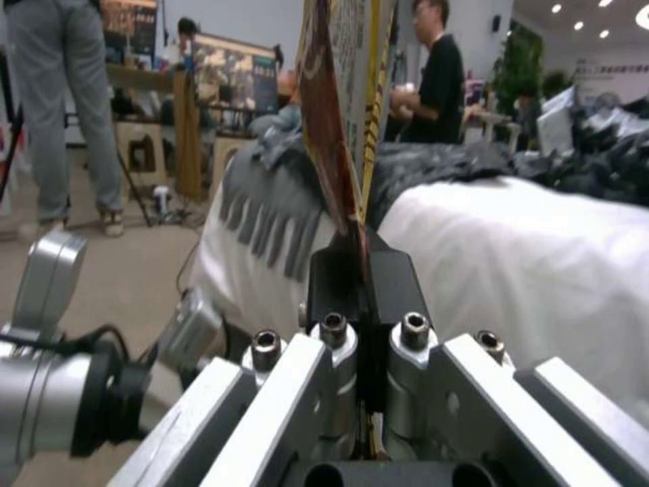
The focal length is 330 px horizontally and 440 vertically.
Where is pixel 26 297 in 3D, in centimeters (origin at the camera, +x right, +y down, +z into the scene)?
(-24.3, 3.3, 26.3)

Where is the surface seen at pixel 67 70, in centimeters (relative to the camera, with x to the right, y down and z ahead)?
(-117.2, -59.0, 146.9)

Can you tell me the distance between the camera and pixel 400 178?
45.8 cm

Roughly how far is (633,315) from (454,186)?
22.4 centimetres

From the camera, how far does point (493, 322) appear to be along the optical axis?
0.986 feet

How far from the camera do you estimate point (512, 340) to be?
0.287 meters

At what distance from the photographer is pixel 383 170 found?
478mm

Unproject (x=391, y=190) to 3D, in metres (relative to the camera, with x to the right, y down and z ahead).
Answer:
(0.091, -0.054, 0.447)

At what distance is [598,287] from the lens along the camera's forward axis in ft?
0.840

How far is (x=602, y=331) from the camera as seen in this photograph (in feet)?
0.808

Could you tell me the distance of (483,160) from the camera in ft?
1.682

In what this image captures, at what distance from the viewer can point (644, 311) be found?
0.233 metres

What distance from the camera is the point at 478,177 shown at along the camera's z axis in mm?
483
